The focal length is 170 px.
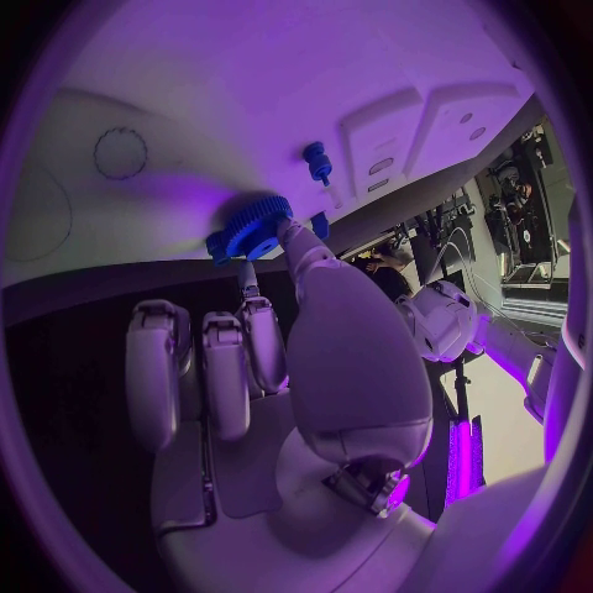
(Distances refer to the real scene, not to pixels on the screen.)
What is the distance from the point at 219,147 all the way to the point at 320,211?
0.487ft

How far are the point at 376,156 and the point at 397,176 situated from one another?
7.4cm

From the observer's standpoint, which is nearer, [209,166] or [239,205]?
[209,166]

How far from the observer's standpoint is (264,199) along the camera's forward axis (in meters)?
0.12

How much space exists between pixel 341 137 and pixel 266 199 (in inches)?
2.49

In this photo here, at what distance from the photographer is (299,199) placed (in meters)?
0.14

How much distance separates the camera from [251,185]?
10.1 centimetres

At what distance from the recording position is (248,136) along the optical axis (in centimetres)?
6.5

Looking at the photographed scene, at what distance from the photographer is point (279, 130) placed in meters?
0.07

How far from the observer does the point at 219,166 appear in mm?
74

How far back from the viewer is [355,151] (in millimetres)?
90

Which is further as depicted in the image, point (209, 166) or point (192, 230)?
point (192, 230)

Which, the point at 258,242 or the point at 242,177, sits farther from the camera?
the point at 258,242

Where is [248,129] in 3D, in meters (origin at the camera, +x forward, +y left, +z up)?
(0.061, 0.020, 0.062)

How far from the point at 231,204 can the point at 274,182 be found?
0.03 m

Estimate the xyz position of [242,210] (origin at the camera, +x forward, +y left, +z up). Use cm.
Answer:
(11.7, 3.7, 5.2)

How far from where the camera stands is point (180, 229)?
0.340 feet
